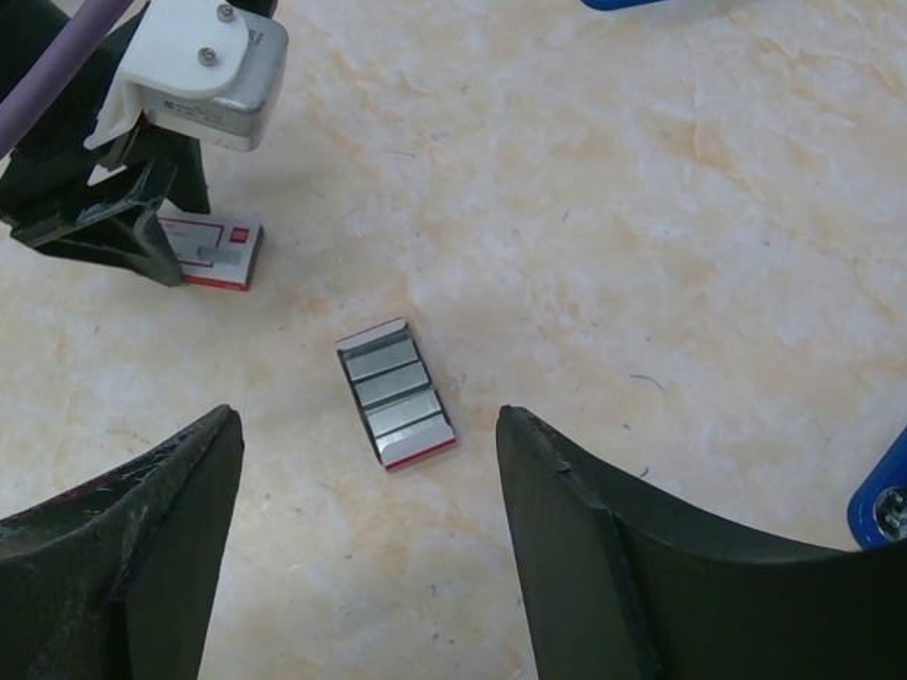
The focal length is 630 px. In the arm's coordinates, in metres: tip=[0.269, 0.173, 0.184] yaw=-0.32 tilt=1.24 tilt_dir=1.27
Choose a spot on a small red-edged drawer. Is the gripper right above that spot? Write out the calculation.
Small red-edged drawer: pixel (418, 452)
Spot straight below the gripper: (388, 503)
Offset right in the picture ≈ 0.015 m
Offset up in the picture ≈ 0.023 m
Picture right, in the arm's axes = (cos(yaw), sin(yaw)) = (cos(-0.32), sin(-0.32)) = (0.949, -0.315)
Picture up, in the arm's axes = (-sin(yaw), cos(yaw)) = (0.315, 0.949)
Move = offset right × picture right + offset up × picture up = 0.015 × (0.949, -0.315) + 0.023 × (0.315, 0.949) = (0.021, 0.017) m
New position = tip + move = (0.269, 0.173) + (0.021, 0.017) = (0.290, 0.190) m
Length of the move = √(0.021² + 0.017²) = 0.027 m
Lined up (within 0.02 m)? 0.027 ≥ 0.02, so no
